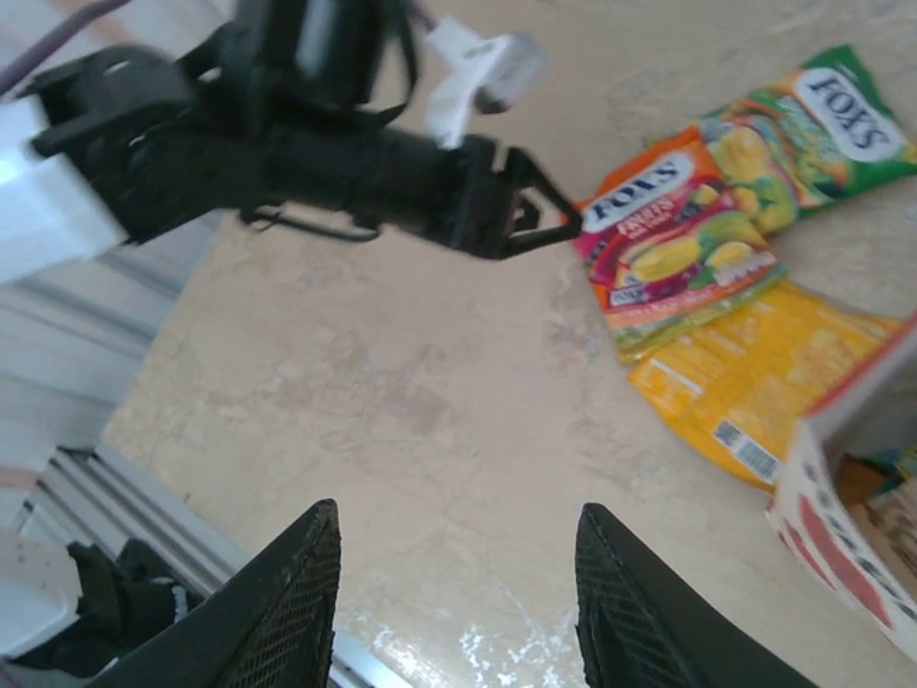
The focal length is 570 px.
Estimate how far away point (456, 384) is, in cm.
51.4
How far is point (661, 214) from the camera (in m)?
0.453
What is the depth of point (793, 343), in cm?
39.0
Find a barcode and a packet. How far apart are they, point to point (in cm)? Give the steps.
Barcode: pixel (742, 447), depth: about 38.1 cm
Packet: pixel (674, 257), depth: about 43.4 cm
Gap in the image plane: about 14.0 cm
Depth gap = 43.4 - 38.1 = 5.3 cm
Total distance = sqrt(gap in the image plane^2 + depth gap^2) = sqrt(14.0^2 + 5.3^2) = 15.0 cm
